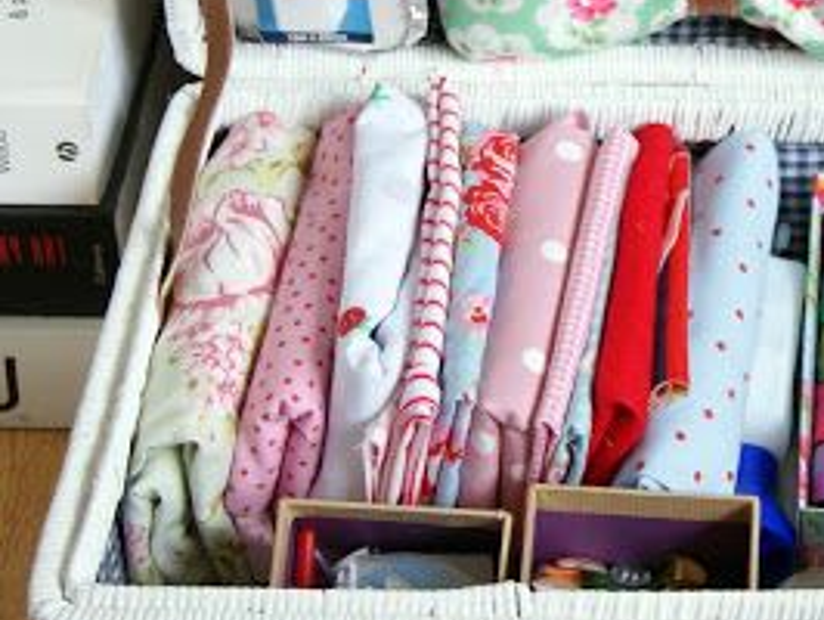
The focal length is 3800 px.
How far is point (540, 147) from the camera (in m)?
1.351
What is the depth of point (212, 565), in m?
1.277
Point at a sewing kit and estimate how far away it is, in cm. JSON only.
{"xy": [714, 66], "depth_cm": 137.1}
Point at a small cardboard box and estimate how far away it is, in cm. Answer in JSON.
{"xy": [388, 531], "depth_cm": 125.2}
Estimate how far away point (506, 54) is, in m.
1.361
